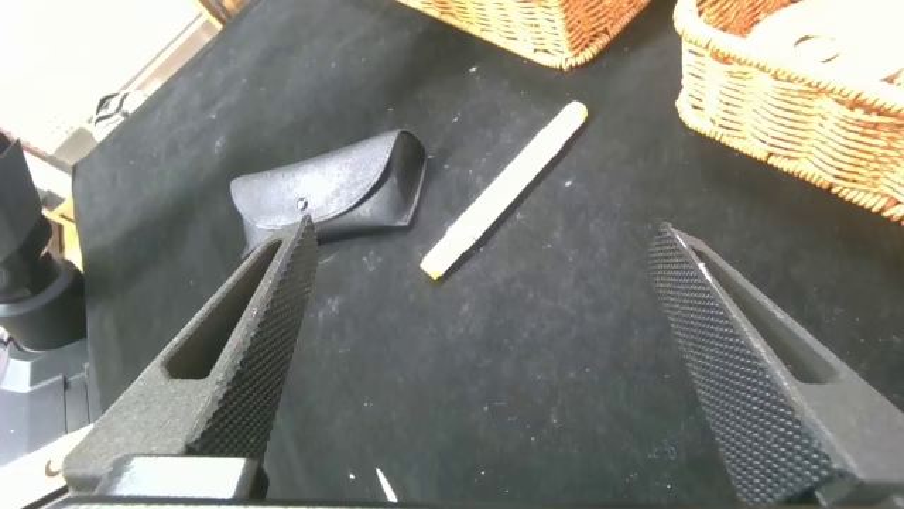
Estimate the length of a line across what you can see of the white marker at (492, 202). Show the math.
Actual size ≈ 15.5 cm
Endpoints: (427, 273), (584, 104)
Size in pixels = √((584 - 427)² + (273 - 104)²) = 231 px
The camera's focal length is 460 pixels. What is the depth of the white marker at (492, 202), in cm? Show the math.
Depth = focal length · actual size / size in pixels = 460 · 15.5 / 231 = 30.9 cm
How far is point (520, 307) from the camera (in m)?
0.268
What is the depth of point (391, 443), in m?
0.263
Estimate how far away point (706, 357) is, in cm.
9.5
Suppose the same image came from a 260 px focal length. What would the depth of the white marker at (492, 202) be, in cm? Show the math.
Depth = focal length · actual size / size in pixels = 260 · 15.5 / 231 = 17.4 cm
